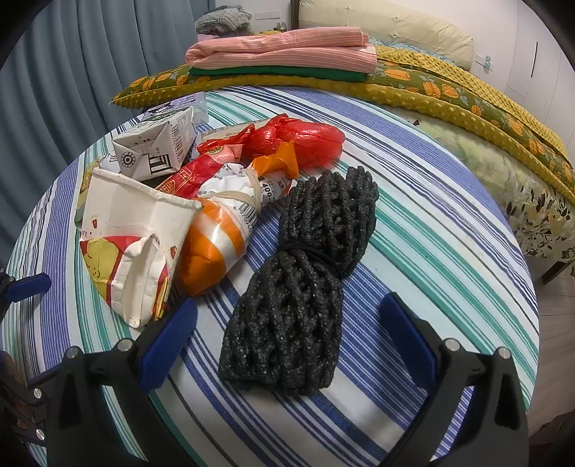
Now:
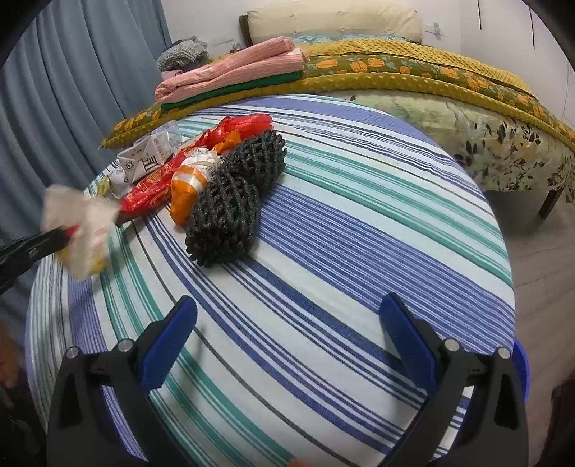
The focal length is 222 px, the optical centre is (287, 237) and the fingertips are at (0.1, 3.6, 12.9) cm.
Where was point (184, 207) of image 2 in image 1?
[198, 281]
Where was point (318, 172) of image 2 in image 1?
[405, 249]
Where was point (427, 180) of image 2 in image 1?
[504, 286]
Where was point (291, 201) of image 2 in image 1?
[371, 296]
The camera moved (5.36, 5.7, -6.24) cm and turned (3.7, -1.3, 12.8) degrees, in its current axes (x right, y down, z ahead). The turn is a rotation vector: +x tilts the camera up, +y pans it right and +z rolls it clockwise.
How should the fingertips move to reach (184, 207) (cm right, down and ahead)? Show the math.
In image 1: (198, 281)
Lens distortion: small
With the camera's turn undone = (198, 281) rotated by (-3.7, 1.3, -12.8) degrees = (216, 314)
Disparity in y = 314 − 207 = 107 px
Pixels from centre = 314 − 237 = 77 px
Depth = (focal length × move down − pixels from centre × move ahead) ÷ disparity = (222 × 5.7 − 77 × (-6.24)) ÷ 107 = (1265.4 − (-480.48)) ÷ 107 = 1745.88 ÷ 107 = 16.3 cm
Right of the camera ≈ -8.2 cm
Down from the camera ≈ -2.5 cm
From the fingertips = (right, down, depth) − fingertips = (-8.2, -2.5, 16.3) − (0.1, 3.6, 12.9) = (-8.3, -6.1, 3.4) cm
Would closing now pinch that exact spot? no
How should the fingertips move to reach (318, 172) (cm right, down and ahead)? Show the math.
In image 1: (405, 249)
Lens distortion: too large to triangulate
Depth by eye ≈ 19.1 cm
Right of the camera ≈ 2.8 cm
Down from the camera ≈ -5.8 cm
From the fingertips = (right, down, depth) − fingertips = (2.8, -5.8, 19.1) − (0.1, 3.6, 12.9) = (2.7, -9.4, 6.2) cm
Would closing now pinch that exact spot? no
